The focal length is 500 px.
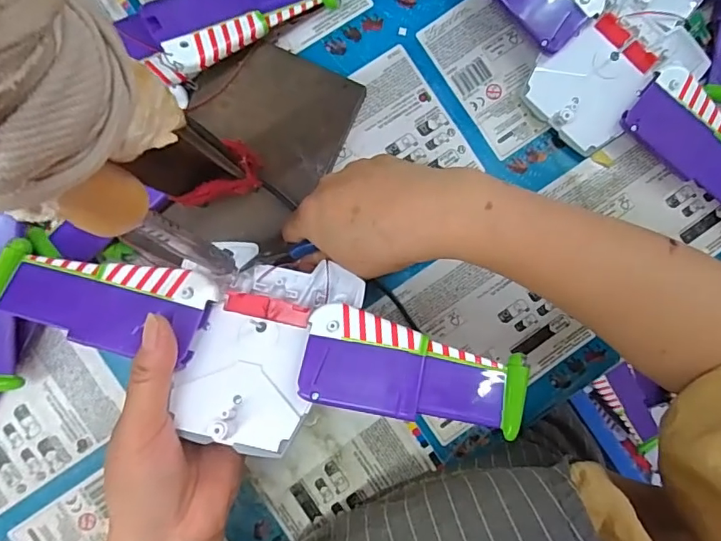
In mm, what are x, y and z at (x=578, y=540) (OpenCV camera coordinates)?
(91, 112, 205)

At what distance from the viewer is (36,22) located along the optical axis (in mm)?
99

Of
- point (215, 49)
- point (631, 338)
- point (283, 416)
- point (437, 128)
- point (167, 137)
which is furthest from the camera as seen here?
point (437, 128)

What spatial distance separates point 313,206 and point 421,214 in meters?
0.065

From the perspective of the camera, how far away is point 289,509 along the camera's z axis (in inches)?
13.99

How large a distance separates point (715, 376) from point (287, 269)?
239 millimetres

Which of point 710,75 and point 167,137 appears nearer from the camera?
point 167,137

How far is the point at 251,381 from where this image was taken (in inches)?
11.25

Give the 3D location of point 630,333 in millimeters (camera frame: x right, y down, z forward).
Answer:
(137, 32, 242)

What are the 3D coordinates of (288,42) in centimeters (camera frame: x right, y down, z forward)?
(-4.9, -15.9, 35.1)

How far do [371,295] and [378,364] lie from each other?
8.5 centimetres

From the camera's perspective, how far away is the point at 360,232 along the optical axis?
0.885 feet

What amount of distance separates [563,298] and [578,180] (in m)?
0.130

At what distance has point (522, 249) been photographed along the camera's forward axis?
0.793 ft

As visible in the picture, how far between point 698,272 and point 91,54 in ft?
0.860

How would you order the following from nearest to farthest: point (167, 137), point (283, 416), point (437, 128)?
point (167, 137) → point (283, 416) → point (437, 128)

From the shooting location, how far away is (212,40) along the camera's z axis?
311 mm

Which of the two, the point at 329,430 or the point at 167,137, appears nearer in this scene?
the point at 167,137

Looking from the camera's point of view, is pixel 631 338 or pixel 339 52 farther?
pixel 339 52

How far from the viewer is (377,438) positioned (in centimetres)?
35.3

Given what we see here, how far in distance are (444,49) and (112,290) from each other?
261 millimetres

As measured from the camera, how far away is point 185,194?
0.302 m

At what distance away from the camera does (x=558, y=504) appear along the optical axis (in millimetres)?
225
